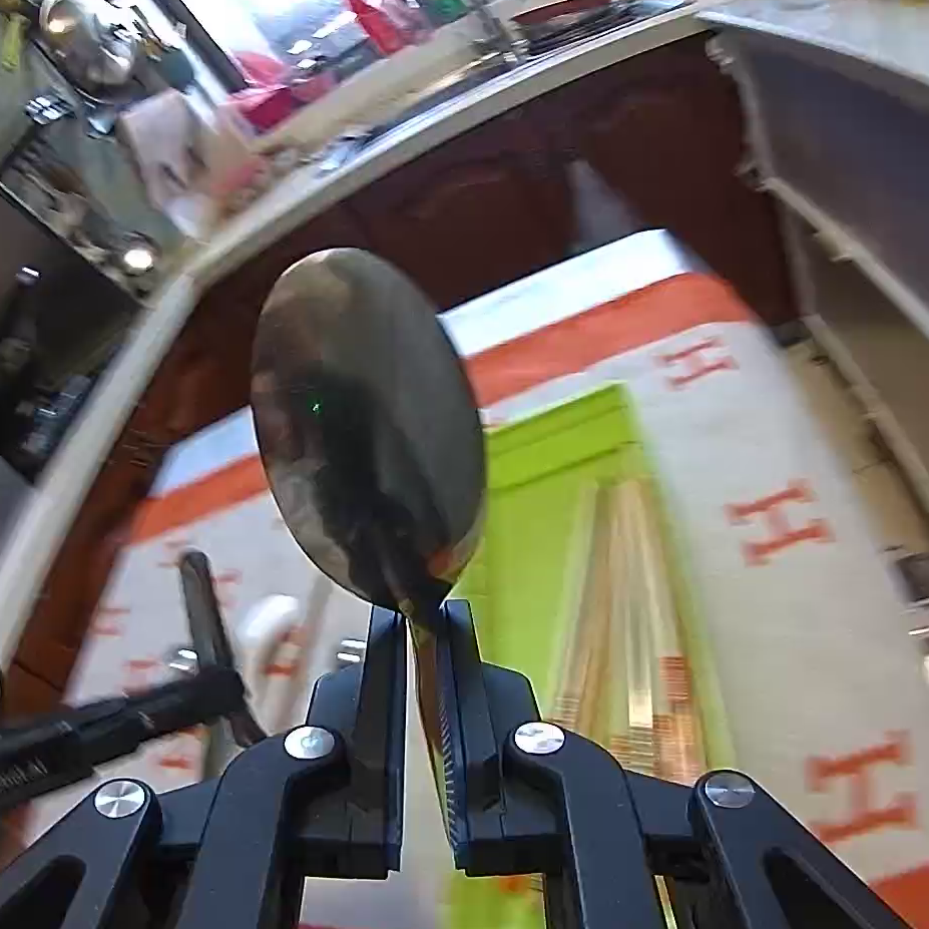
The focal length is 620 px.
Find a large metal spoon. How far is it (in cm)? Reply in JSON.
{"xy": [368, 425], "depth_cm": 9.0}
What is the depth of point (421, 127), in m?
0.944
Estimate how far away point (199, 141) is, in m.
1.325
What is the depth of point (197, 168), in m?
1.309
